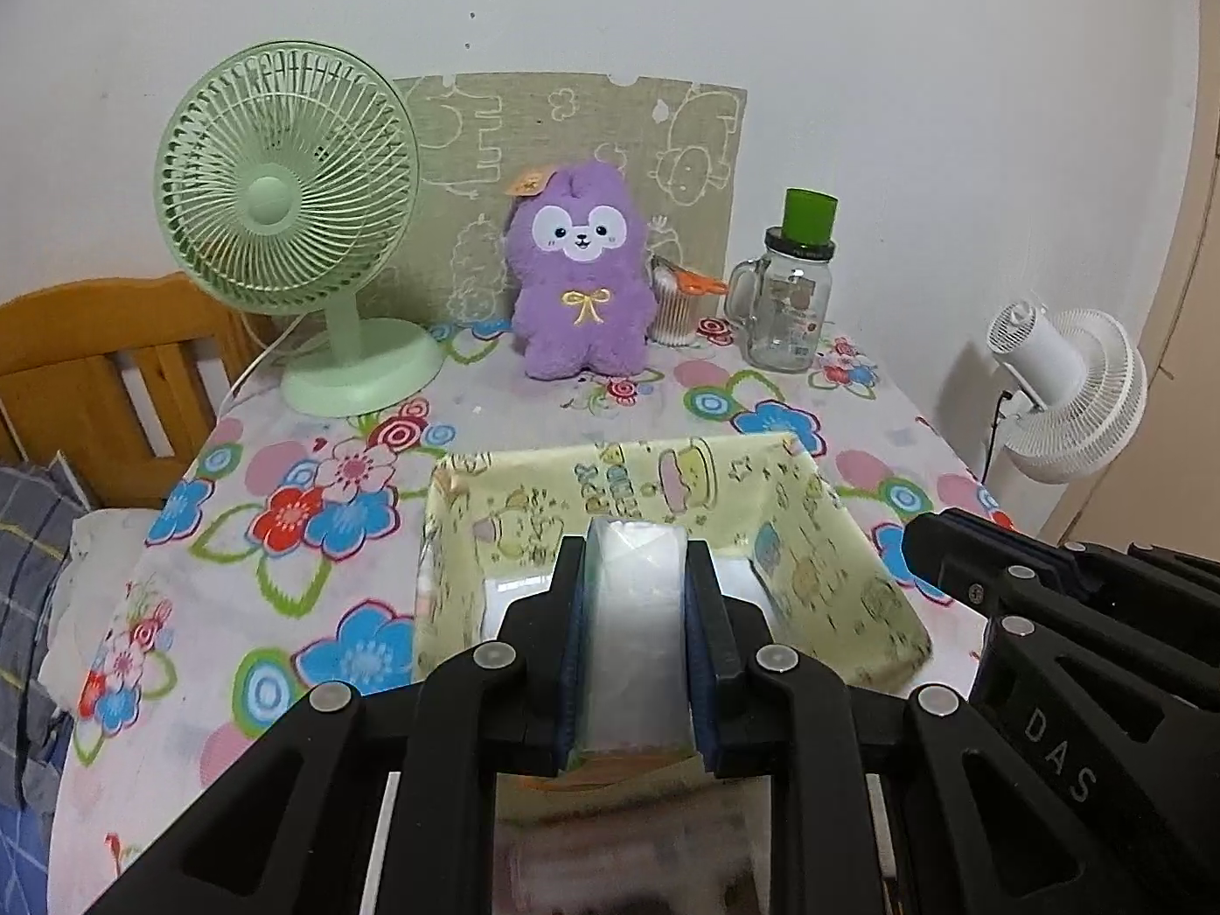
Compared with the green desk fan @ (289, 156), is the white fan @ (1082, 373) further right or left in the photo? Format: JSON
Answer:
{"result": "right"}
Is the purple plush toy slimmer than 6 cm? Format: JSON
Answer:
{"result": false}
depth check: moving the green desk fan @ (289, 156) to the purple plush toy, does it go closer to the camera or farther from it? Format: JSON
Answer:
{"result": "farther"}
In the camera's frame, what displacement brings the purple plush toy @ (576, 243) to where the white fan @ (1082, 373) is? Give left/right, up/down and forward/back. Use centimeters. Count right and down and forward as positive. Format: JSON
Answer:
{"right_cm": 71.0, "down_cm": 10.0, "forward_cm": 9.2}
To head to the green desk fan @ (289, 156), should the white fan @ (1082, 373) move down or up in the image? Format: JSON
Answer:
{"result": "up"}
